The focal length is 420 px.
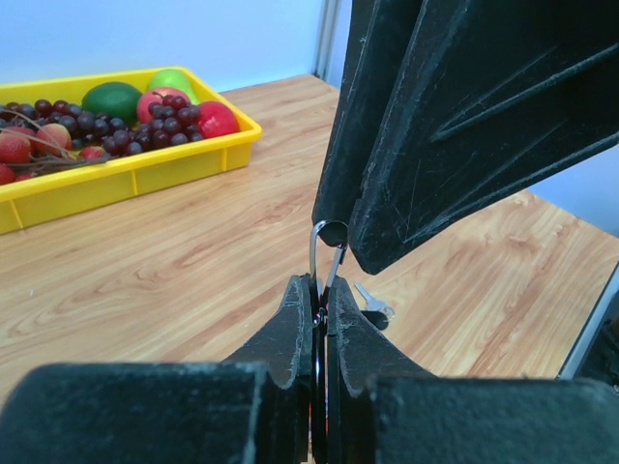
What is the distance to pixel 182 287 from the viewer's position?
43.6 centimetres

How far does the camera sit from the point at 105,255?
17.86 inches

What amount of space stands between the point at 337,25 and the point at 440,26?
92.8cm

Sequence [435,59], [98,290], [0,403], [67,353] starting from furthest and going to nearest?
[98,290], [67,353], [0,403], [435,59]

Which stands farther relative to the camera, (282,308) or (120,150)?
(120,150)

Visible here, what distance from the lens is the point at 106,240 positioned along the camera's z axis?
0.47 meters

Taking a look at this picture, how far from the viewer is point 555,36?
0.10 meters

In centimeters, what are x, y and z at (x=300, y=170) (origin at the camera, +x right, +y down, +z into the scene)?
(-1.4, -9.4, 64.1)

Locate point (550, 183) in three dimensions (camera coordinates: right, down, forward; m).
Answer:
(0.438, -0.089, 0.741)

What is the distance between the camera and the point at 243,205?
0.56 metres

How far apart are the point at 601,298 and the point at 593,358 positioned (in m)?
0.12

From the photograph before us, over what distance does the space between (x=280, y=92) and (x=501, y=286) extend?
57.4cm

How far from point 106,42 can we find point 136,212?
31.1 cm

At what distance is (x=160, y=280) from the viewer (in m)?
0.44

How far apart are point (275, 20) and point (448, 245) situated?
0.58 m

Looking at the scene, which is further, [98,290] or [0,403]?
[98,290]

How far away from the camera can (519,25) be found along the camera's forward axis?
0.319 ft

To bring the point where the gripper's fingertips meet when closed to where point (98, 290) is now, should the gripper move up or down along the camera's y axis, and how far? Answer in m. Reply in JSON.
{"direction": "down", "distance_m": 0.039}

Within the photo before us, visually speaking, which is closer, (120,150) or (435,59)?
(435,59)

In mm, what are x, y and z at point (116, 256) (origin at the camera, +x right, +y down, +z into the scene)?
(-207, 27, 456)

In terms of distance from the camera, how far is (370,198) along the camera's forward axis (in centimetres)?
10.2

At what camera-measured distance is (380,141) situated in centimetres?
10.3

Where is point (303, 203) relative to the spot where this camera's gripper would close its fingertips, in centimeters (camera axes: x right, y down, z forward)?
(-1.2, -5.8, 42.8)

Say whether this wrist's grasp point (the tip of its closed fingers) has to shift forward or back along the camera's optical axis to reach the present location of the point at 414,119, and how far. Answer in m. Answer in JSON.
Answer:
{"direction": "back", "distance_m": 0.054}

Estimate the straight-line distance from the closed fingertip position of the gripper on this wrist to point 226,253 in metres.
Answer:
0.35

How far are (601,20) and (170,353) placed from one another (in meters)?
0.38

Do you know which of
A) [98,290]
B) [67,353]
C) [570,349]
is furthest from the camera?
[570,349]
